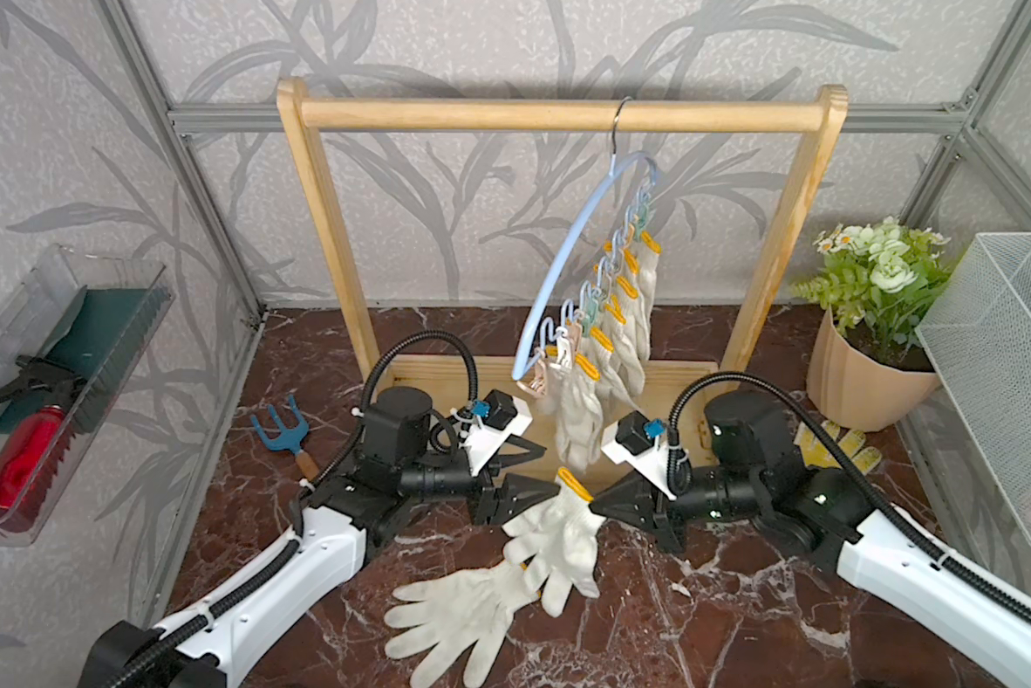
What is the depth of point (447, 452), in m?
0.702
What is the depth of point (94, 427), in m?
0.660
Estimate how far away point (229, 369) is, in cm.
118.9
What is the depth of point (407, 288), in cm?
124.7
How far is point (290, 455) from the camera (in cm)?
101.1
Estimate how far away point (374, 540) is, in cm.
60.9
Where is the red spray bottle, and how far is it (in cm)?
(18, 485), 57.4 cm
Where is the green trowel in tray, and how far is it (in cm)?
(99, 314), 78.6 cm
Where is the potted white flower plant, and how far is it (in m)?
(868, 368), 0.909 m
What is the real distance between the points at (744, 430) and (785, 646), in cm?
42.8
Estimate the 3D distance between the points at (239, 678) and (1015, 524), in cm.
80.6
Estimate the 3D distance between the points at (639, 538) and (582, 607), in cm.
13.3
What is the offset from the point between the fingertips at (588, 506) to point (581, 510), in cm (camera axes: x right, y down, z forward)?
-0.7, 0.6, 0.9
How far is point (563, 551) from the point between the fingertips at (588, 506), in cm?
7.5
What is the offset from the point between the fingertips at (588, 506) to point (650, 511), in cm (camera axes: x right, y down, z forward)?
5.9, -0.7, -5.3
